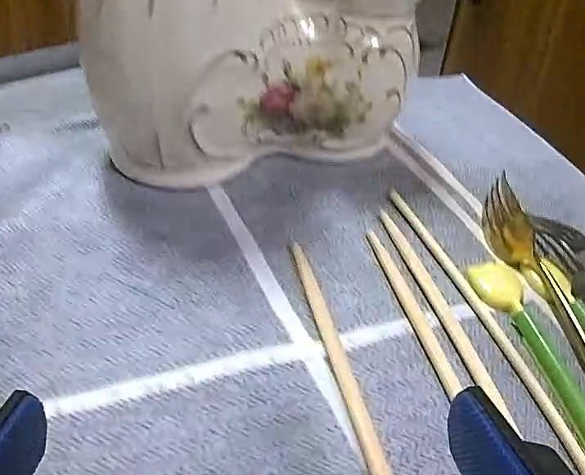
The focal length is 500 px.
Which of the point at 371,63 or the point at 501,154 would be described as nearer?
the point at 371,63

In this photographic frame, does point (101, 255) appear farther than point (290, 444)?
Yes

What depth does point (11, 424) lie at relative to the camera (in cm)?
8.7

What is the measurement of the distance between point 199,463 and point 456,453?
0.08 metres

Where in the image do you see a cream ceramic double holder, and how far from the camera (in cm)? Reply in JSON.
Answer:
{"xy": [217, 50], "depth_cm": 18.6}

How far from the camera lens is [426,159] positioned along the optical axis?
284 mm

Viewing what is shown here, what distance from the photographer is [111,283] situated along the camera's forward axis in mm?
188

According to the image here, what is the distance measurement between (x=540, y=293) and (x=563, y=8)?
493 millimetres

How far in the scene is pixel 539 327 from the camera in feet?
0.63

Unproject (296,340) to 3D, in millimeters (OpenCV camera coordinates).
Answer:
(2, 37, 179)

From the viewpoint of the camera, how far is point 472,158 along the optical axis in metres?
0.29

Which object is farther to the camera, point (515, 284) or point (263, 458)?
point (515, 284)

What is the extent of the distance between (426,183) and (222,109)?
11.9 cm

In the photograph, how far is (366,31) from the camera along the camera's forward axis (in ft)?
0.71

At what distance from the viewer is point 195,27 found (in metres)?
0.18

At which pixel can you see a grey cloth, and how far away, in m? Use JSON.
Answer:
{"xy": [127, 336], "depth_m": 0.170}

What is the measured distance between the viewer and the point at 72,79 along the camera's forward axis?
1426 mm

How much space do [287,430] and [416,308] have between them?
0.240ft

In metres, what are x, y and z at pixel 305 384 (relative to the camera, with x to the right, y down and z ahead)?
(0.005, 0.049, 0.165)
